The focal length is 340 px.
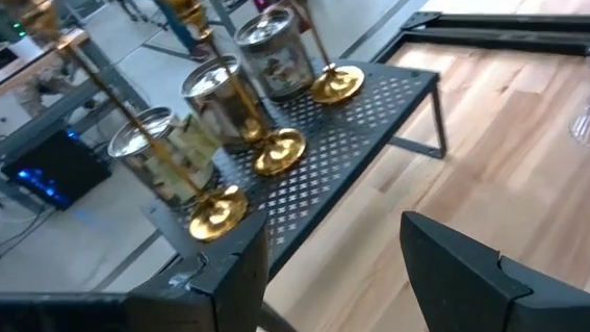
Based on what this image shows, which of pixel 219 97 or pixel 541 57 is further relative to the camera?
pixel 541 57

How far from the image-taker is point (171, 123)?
339 mm

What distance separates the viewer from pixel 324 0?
10.844ft

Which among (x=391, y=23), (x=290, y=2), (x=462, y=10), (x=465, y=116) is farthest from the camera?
(x=391, y=23)

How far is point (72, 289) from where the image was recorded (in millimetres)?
2014

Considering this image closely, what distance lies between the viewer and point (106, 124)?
314.2cm

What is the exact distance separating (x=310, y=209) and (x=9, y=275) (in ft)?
9.788

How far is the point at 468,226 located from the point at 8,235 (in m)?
3.424

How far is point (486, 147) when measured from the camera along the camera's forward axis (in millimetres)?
444

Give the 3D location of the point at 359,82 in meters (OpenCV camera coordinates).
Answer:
(0.078, -0.100, 0.406)

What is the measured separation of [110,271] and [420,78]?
7.013 feet

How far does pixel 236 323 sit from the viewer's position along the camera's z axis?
7.3 cm

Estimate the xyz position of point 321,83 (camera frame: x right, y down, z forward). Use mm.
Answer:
(33, -104, 430)

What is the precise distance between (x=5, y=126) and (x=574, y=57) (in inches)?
147.49

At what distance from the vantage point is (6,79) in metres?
2.517

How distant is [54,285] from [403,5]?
312.2 cm

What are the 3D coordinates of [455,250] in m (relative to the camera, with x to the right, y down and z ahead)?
(0.036, 0.019, 0.074)

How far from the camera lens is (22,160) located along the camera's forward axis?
2376 millimetres

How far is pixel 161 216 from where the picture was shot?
0.390 m

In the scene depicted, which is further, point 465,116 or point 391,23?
point 391,23

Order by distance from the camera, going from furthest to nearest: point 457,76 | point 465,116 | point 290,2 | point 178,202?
point 457,76
point 465,116
point 290,2
point 178,202

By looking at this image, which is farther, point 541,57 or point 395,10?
point 395,10

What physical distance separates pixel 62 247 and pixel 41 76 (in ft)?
4.646
